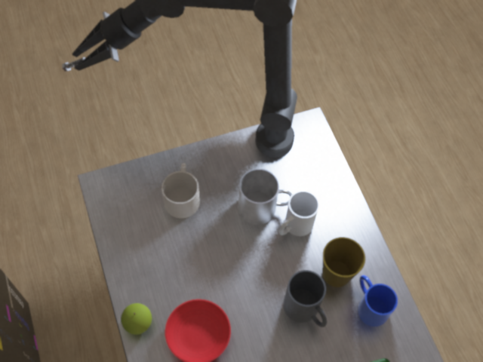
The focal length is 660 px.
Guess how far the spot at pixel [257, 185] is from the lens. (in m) 1.56 metres
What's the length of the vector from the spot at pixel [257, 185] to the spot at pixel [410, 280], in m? 0.94 metres
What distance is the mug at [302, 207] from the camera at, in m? 1.55 metres
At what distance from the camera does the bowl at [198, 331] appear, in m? 1.42 metres
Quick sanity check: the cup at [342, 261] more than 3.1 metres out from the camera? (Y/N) N
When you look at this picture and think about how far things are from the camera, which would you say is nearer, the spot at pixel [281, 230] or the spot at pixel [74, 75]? the spot at pixel [281, 230]
